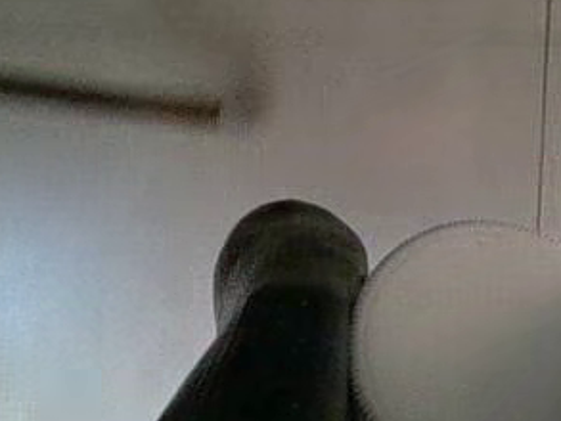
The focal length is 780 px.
Tell me the distance from the viewpoint to the point at [267, 167]. Answer in inches.
26.2 in

Find the depth of the point at [351, 171]. Answer in inches.
25.1 in

the depth at the point at [412, 318]? Answer in inches.
3.0 in

Which one is farther, camera-wise: the point at [510, 29] or the point at [378, 358]?
The point at [510, 29]

Next, the distance between the point at [422, 144] and the point at [267, 167]. Answer in inches.
5.3 in

Quick one: depth of the point at [215, 134]? Answer in inches.
26.8 in

Checking: how far is the point at [422, 144] from my camera right now? Answer in inches.
24.2 in

